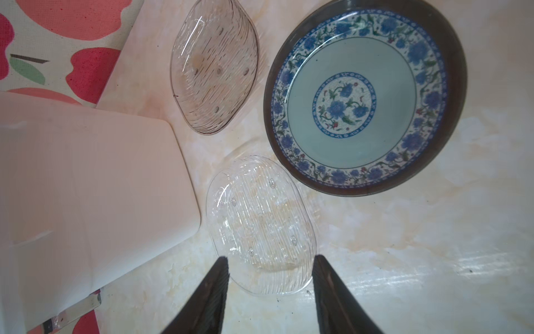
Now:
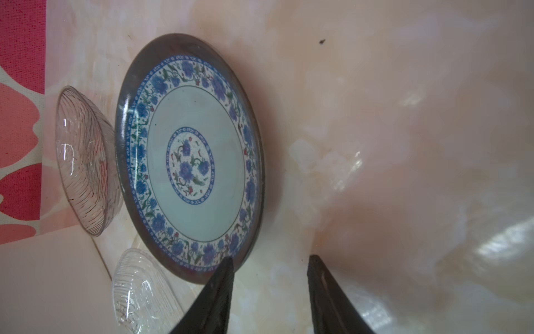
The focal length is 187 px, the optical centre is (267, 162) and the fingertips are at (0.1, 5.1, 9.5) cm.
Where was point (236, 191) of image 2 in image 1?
[391, 138]
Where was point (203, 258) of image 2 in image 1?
[332, 178]
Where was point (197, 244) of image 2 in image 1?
[325, 168]
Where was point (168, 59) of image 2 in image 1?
[373, 10]
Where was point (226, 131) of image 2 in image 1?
[403, 89]
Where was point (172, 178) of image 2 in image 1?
[317, 110]
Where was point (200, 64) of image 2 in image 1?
[410, 27]
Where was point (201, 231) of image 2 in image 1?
[333, 159]
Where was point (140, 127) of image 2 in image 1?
[299, 57]
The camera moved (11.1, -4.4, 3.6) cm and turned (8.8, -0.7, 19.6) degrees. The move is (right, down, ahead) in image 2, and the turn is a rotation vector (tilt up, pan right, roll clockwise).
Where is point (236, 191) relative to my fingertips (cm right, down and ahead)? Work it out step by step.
Same point in image 1: (391, 138)
Lens distortion: small
With the camera's turn undone = (391, 138) rotated by (-8.8, 0.7, -19.6) degrees = (381, 126)
Disparity in x = 381 − 236 = 145 px
Pixels from centre = 381 − 267 = 114 px
Depth = (focal length × move right − pixels from centre × move ahead) ÷ disparity = (187 × 11.1 − 114 × 3.6) ÷ 145 = (2075.7 − 410.4) ÷ 145 = 1665.3 ÷ 145 = 11.5 cm
Right of the camera = (x − centre x) × depth ÷ focal length = (236 − 267) × 11.5 ÷ 187 = -1.9 cm
Down from the camera = (y − centre y) × depth ÷ focal length = (191 − 162) × 11.5 ÷ 187 = 1.8 cm
From the fingertips = (right, down, depth) − fingertips = (-1.9, 1.8, 11.5) − (0.1, 5.1, 9.5) = (-2.0, -3.3, 2.0) cm
Would closing now pinch that exact spot? no
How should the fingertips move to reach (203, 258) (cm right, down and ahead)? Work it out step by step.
Same point in image 1: (332, 178)
Lens distortion: small
With the camera's turn undone = (332, 178) rotated by (-8.8, 0.7, -19.6) degrees = (342, 183)
Disparity in x = 342 − 203 = 139 px
Pixels from centre = 342 − 267 = 75 px
Depth = (focal length × move right − pixels from centre × move ahead) ÷ disparity = (187 × 11.1 − 75 × 3.6) ÷ 139 = (2075.7 − 270) ÷ 139 = 1805.7 ÷ 139 = 13.0 cm
Right of the camera ≈ -4.5 cm
Down from the camera ≈ 6.2 cm
From the fingertips = (right, down, depth) − fingertips = (-4.5, 6.2, 13.0) − (0.1, 5.1, 9.5) = (-4.6, 1.1, 3.5) cm
Would closing now pinch that exact spot? no
